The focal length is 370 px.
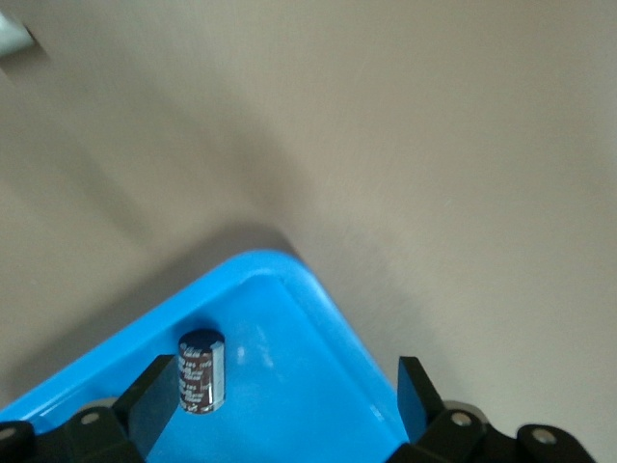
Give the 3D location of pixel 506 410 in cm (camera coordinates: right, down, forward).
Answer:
(16.2, 14.5, 30.7)

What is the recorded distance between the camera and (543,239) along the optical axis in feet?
0.882

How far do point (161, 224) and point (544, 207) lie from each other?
0.260 m

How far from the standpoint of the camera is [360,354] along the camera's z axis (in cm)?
24.2

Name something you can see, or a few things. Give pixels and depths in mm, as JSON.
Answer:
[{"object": "printed sleeve", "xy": [201, 372], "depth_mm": 226}]

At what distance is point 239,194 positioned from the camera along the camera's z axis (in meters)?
0.234

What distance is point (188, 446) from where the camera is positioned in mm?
279

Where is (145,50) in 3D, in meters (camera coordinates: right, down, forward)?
(-0.093, -0.103, 0.206)

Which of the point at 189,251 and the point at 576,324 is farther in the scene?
the point at 576,324

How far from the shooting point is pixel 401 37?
221 millimetres

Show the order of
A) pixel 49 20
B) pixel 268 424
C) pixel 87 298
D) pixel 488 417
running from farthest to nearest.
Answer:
1. pixel 488 417
2. pixel 268 424
3. pixel 87 298
4. pixel 49 20

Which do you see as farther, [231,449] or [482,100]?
[231,449]

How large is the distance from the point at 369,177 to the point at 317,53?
0.081 meters

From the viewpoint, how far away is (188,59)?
0.210 meters

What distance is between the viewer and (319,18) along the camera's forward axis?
0.213 metres

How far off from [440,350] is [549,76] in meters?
0.202

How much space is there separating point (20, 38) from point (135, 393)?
0.189 metres

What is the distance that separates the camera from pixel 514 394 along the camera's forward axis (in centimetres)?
30.3
